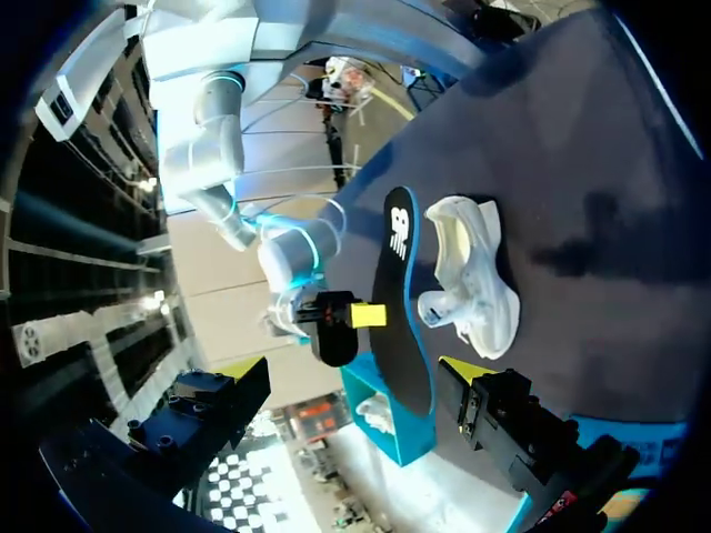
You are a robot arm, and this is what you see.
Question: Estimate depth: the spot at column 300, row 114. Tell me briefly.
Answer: Close to 2.25 meters.

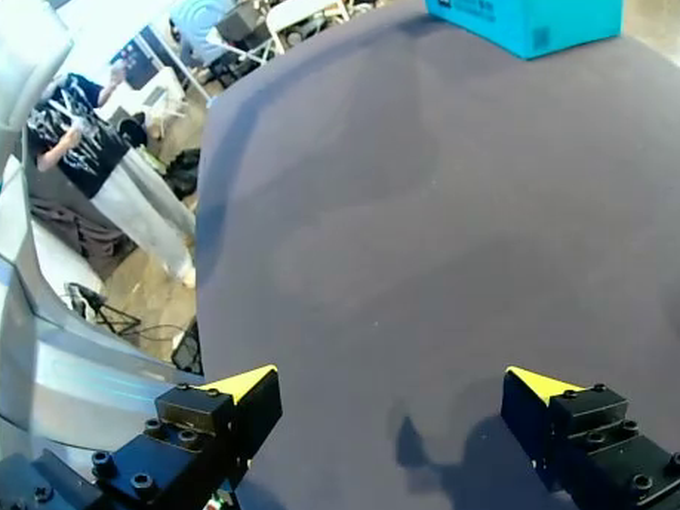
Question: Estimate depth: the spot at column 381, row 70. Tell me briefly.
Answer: Close to 0.51 meters.

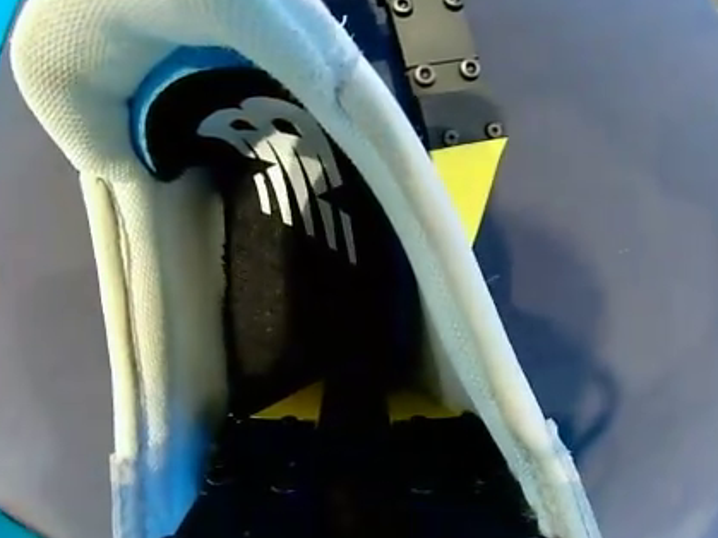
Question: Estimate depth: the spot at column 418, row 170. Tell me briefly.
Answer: Close to 0.05 meters.

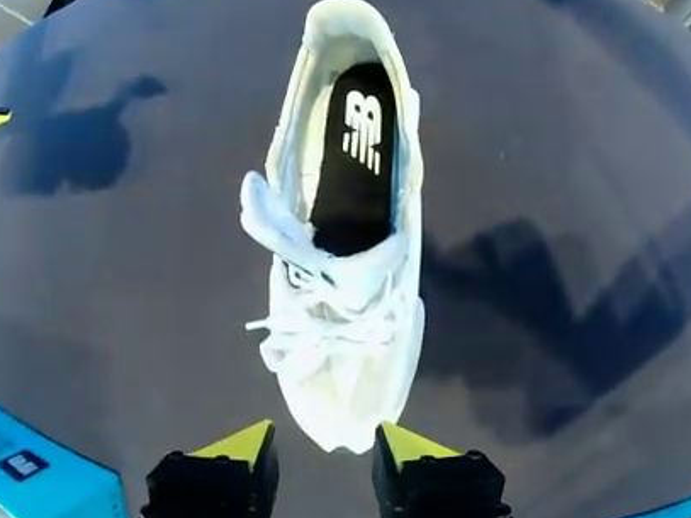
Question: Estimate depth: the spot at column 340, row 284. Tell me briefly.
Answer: Close to 0.17 meters.

